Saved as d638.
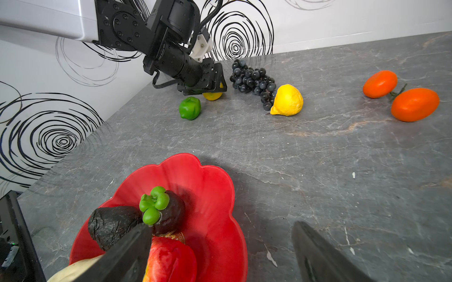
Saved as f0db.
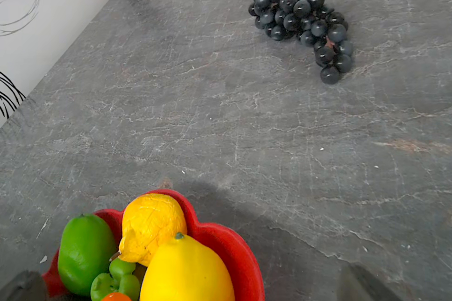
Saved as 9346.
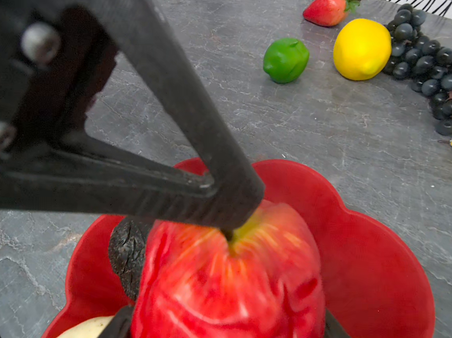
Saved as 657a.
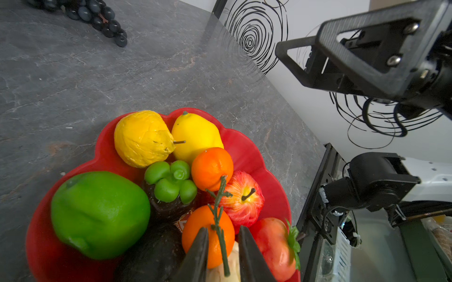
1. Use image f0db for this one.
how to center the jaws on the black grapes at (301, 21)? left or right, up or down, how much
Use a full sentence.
For the TCP to aim directly at the black grapes at (301, 21), the required in-plane correction is 13.3 cm to the right and 0.4 cm up.
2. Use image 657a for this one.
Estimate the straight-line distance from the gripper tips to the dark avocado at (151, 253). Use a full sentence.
Measured from the fingertips, the dark avocado at (151, 253) is 6.1 cm away.
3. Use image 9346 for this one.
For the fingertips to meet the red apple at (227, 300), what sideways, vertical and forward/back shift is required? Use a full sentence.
The arm brings its fingertips to the red apple at (227, 300) by translating the gripper 0.2 cm to the right, 3.1 cm up and 1.8 cm back.
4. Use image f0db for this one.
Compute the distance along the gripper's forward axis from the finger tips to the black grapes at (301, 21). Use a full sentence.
The remaining forward travel before the fingers are even with the black grapes at (301, 21) is 30.4 cm.
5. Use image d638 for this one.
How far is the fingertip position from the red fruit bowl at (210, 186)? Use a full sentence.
The straight-line distance between the gripper tips and the red fruit bowl at (210, 186) is 14.6 cm.
